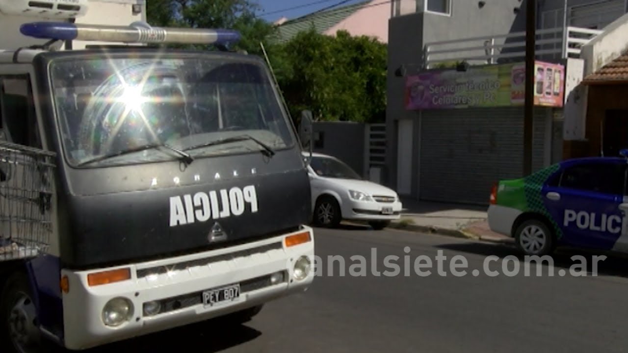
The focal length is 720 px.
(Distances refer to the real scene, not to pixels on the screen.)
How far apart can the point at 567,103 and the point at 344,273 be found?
9224 mm

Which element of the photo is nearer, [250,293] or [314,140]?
[250,293]

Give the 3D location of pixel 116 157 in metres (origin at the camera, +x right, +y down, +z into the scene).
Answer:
(-1.39, -0.14, 5.06)

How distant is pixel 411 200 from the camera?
19141 mm

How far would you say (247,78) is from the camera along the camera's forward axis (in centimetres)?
611

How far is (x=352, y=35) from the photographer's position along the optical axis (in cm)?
3478

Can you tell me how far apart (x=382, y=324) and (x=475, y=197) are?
11.6m

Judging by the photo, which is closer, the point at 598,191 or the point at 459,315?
the point at 459,315

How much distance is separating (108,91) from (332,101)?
808 inches

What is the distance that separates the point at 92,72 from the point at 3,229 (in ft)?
4.43

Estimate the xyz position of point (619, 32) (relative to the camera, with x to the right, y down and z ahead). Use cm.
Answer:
(729, -344, 1720)

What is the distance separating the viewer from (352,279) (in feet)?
29.4

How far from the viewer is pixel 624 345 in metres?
6.36

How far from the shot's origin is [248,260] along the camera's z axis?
560 cm

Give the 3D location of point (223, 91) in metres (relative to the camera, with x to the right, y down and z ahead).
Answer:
(-0.74, -0.70, 5.90)

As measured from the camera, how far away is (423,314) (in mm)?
7297

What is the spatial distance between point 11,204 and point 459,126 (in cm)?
1423

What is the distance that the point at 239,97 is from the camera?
5.98 metres

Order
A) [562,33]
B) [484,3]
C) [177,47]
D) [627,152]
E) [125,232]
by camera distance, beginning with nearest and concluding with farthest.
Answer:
[125,232] → [177,47] → [627,152] → [562,33] → [484,3]

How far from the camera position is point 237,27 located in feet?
75.0

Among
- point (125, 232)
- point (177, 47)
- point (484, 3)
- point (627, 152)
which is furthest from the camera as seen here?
point (484, 3)

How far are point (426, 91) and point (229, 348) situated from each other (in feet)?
43.3

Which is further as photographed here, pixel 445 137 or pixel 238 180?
pixel 445 137
